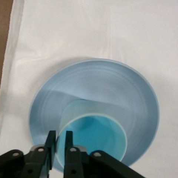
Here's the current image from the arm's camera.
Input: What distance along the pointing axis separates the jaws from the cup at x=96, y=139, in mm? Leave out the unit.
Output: 36
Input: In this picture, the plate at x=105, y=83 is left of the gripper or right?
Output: right
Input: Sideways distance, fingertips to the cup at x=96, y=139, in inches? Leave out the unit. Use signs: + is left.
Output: -1.9
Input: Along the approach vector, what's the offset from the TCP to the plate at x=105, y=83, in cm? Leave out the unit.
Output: 6.4
